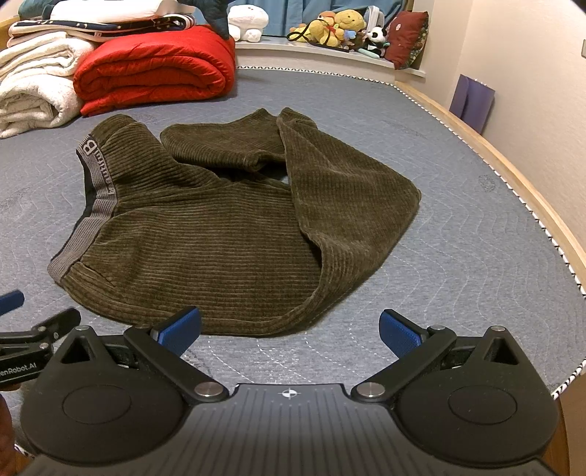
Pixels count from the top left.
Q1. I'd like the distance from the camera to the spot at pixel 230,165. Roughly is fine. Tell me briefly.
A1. It's roughly 443 mm from the lens.

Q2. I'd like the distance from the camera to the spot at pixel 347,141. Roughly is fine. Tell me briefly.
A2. It's roughly 659 mm from the lens.

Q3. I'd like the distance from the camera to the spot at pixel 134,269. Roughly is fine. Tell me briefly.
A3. It's roughly 322 mm from the lens.

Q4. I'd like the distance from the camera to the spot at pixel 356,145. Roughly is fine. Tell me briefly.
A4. It's roughly 648 mm from the lens.

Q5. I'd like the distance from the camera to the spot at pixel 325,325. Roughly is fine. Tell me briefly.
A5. It's roughly 321 mm from the lens.

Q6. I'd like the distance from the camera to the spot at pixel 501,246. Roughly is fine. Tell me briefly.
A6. It's roughly 453 mm from the lens.

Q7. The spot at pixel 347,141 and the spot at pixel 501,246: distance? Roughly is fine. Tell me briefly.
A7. I get 449 mm.

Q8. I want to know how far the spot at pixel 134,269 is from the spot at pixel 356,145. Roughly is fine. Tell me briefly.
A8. Roughly 570 mm in a straight line.

